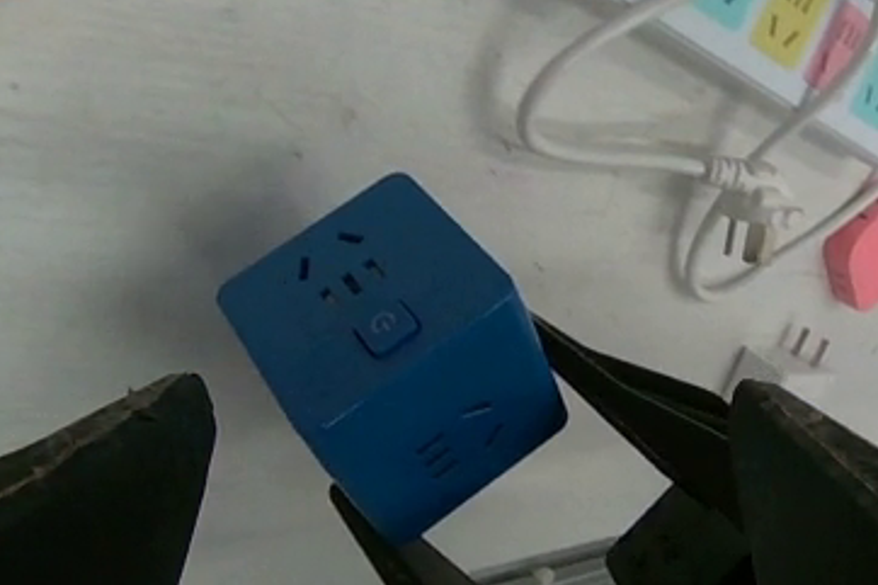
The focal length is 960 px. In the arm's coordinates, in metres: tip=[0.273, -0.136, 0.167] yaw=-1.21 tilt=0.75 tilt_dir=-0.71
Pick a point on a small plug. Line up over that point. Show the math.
Small plug: at (874, 241)
Going straight down, the gripper lands at: (124, 123)
Gap right in the picture ≈ 0.358 m
Gap up in the picture ≈ -0.147 m
Picture right, in the arm's axes = (cos(yaw), sin(yaw)) = (cos(-1.21), sin(-1.21)) = (0.353, -0.936)
Picture up, in the arm's axes = (-sin(yaw), cos(yaw)) = (0.936, 0.353)
Move = gap right × picture right + gap up × picture up = 0.358 × (0.353, -0.936) + (-0.147) × (0.936, 0.353) = (-0.011, -0.387) m
Target = tip + move = (0.273, -0.136) + (-0.011, -0.387) = (0.262, -0.523) m
Distance to move = √((-0.011)² + (-0.387)²) = 0.387 m
Lined up before moving (within 0.02 m)? 0.387 ≥ 0.02, so no
